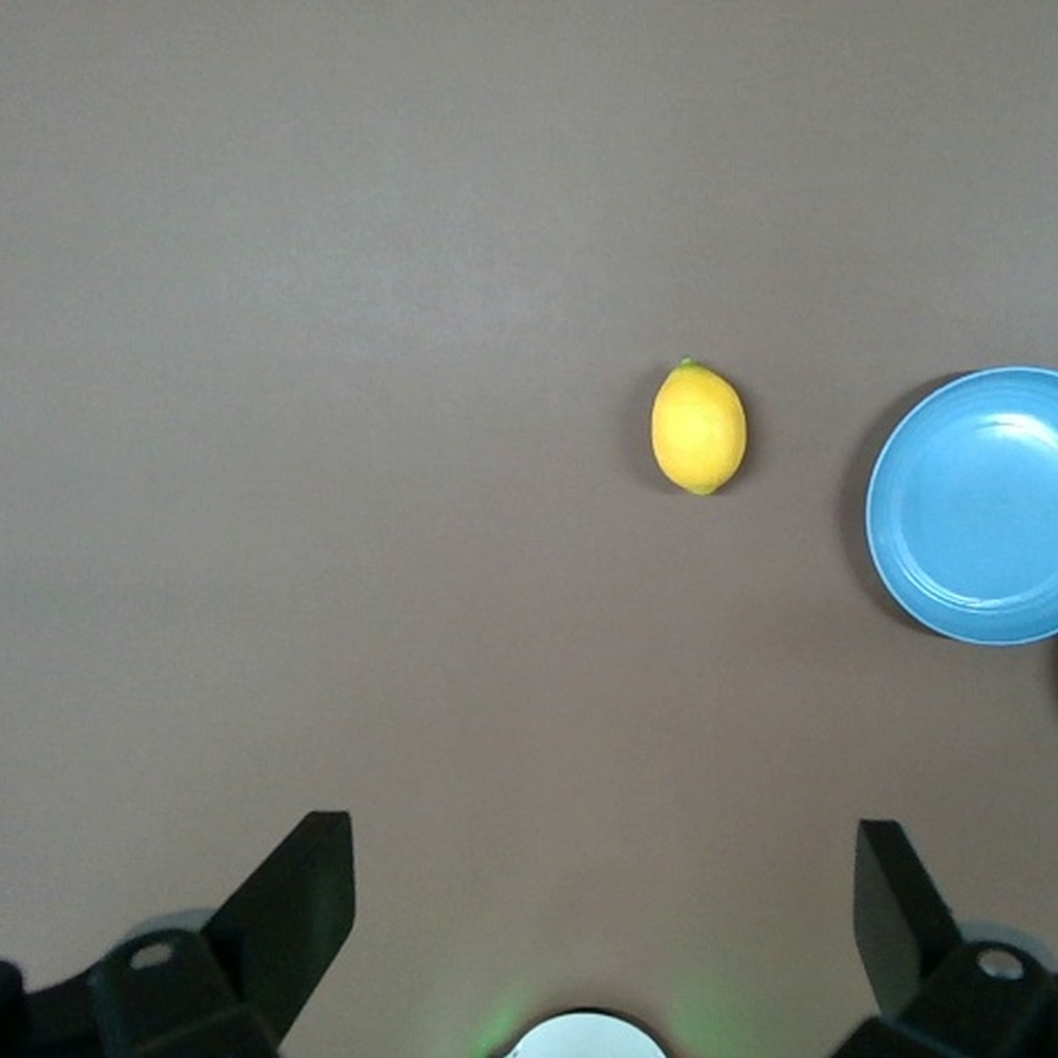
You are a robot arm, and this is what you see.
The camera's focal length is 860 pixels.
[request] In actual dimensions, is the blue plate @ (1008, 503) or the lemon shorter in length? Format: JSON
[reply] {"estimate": "lemon"}
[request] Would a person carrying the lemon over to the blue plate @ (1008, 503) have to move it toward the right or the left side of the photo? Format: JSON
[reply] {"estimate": "right"}
